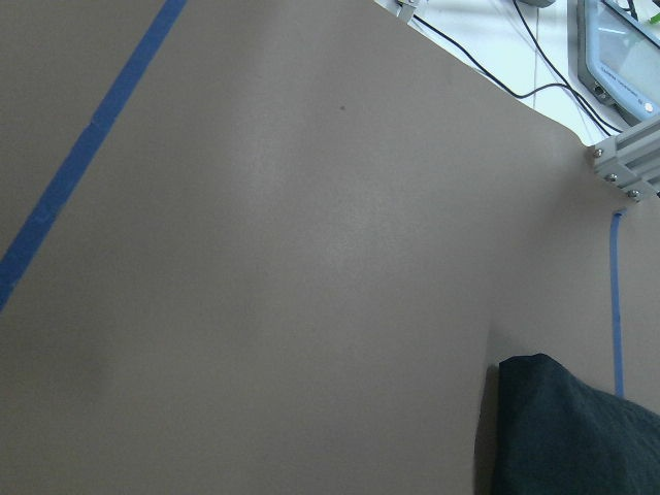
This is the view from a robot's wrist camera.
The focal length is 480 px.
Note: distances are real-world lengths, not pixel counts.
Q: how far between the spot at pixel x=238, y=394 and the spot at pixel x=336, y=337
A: 6.3 cm
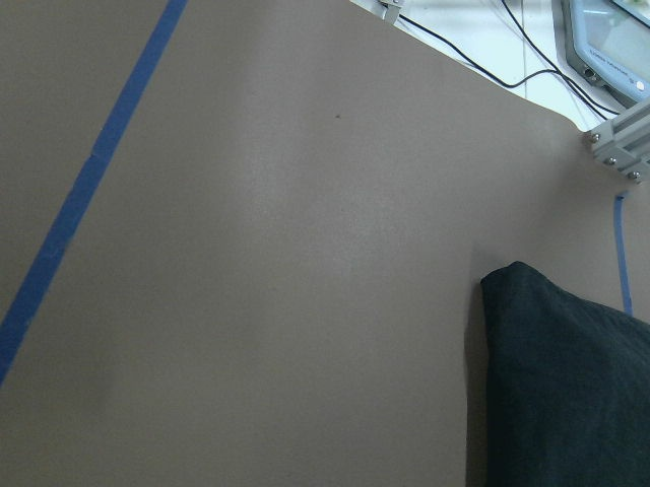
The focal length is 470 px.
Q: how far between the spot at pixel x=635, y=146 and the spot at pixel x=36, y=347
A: 47.0 cm
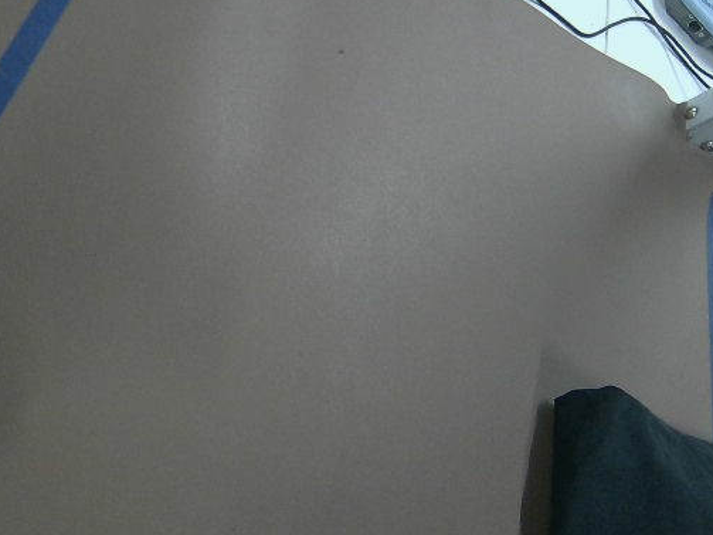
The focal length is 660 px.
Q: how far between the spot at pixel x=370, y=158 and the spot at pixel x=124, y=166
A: 11.6 cm
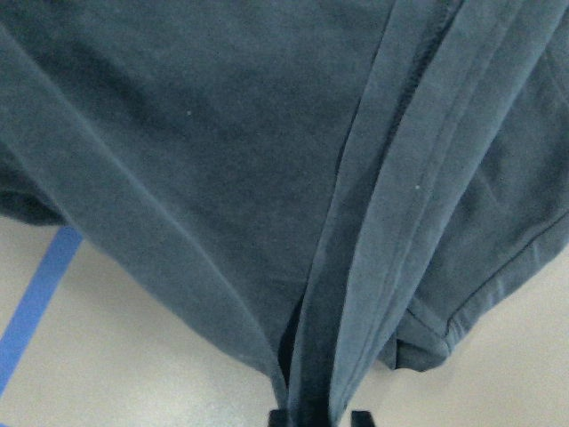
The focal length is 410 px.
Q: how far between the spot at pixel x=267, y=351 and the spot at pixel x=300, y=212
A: 5.8 cm
